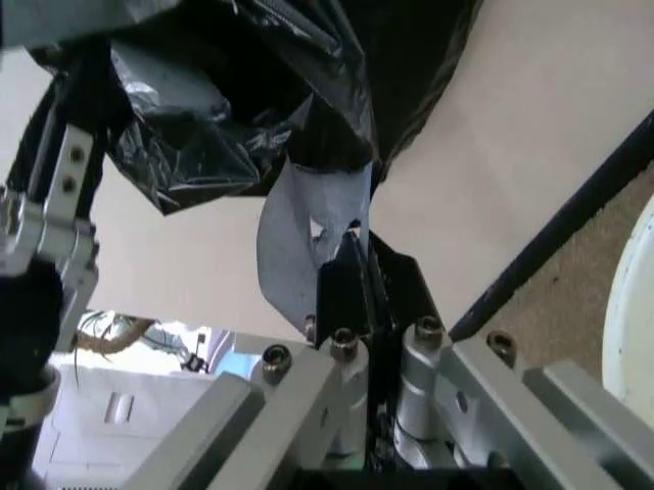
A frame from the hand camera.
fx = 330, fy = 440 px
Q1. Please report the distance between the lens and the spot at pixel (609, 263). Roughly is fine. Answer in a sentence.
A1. Measured from the camera, the spot at pixel (609, 263) is 47 cm away.

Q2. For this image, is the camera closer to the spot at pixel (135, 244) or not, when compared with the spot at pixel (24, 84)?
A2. no

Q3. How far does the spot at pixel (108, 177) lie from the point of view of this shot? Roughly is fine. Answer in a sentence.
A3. The distance from the camera to the spot at pixel (108, 177) comes out to 44 cm.

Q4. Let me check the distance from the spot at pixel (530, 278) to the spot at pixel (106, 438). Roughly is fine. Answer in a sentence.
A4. The spot at pixel (106, 438) lies at a distance from the spot at pixel (530, 278) of about 125 cm.

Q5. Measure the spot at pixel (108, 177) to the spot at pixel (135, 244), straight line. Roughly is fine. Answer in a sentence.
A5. The distance from the spot at pixel (108, 177) to the spot at pixel (135, 244) is 11 cm.

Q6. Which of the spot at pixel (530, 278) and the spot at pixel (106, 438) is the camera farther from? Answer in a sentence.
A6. As for the spot at pixel (530, 278) and the spot at pixel (106, 438), the farther away is the spot at pixel (106, 438).

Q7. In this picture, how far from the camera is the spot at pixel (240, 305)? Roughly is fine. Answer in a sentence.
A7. The distance between the lens and the spot at pixel (240, 305) is 65 cm.

